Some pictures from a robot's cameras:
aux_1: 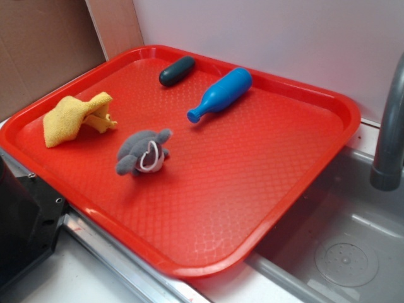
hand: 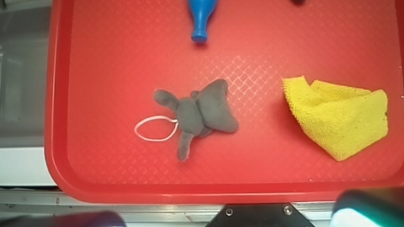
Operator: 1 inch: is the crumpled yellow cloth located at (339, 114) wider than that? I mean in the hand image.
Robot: Yes.
